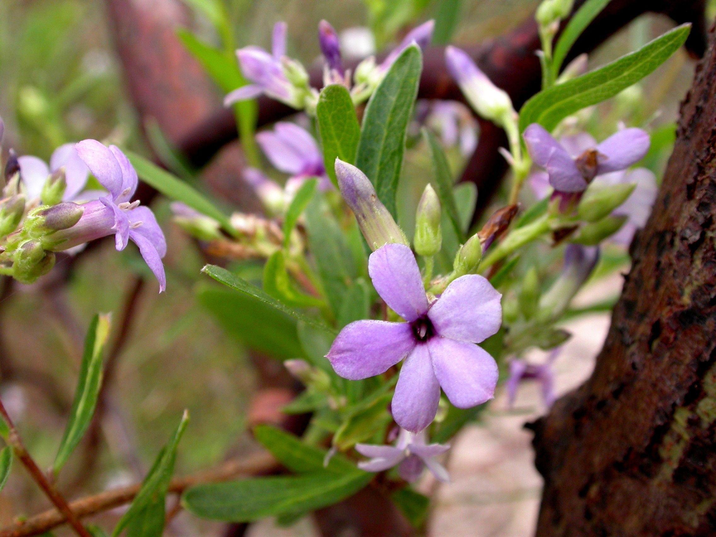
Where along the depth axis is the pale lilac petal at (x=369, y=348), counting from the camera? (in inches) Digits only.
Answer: 4.0
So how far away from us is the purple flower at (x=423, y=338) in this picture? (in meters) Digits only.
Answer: 0.105
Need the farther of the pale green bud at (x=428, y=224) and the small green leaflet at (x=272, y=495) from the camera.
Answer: small green leaflet
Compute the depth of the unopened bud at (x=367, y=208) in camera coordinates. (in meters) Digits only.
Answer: 0.112
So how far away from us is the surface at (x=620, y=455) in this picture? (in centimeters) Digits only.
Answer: 12.5
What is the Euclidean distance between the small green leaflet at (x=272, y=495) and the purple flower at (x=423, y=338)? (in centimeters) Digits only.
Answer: 5.3
